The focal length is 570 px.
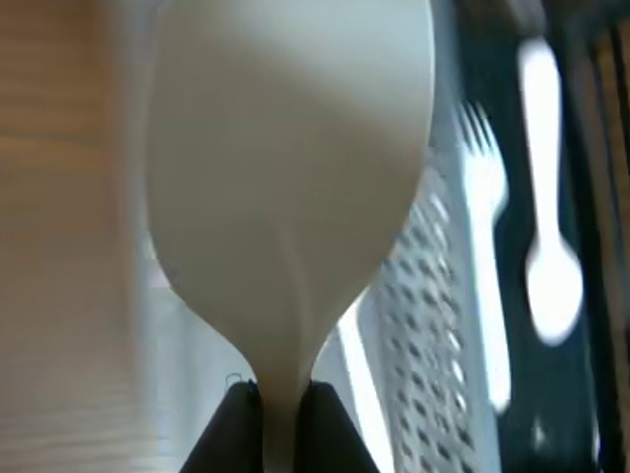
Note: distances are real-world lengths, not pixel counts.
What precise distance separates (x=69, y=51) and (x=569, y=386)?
0.325 metres

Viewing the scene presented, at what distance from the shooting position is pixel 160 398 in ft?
0.934

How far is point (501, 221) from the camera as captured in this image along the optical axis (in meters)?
0.321

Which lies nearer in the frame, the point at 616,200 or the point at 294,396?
the point at 294,396

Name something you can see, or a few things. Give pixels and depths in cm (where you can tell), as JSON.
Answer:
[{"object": "white basket", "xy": [427, 298], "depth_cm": 25.9}, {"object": "white plastic spoon", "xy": [296, 142]}]

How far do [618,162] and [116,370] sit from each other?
272mm

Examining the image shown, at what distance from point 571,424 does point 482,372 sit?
14.5 cm

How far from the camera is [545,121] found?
1.062ft

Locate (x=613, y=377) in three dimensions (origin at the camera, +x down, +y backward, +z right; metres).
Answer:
(0.075, -0.320, 0.160)

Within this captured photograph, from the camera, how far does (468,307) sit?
0.227 metres

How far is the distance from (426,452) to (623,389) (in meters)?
0.118

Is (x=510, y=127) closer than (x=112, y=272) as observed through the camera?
No

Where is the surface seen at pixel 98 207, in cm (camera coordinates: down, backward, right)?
(-1.5, -27.7, -10.9)

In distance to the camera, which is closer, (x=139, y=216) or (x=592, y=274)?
(x=139, y=216)

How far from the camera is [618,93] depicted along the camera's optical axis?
0.287 meters

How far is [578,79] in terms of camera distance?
0.308 m

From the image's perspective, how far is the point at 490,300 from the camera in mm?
323

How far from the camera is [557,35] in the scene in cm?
31.4
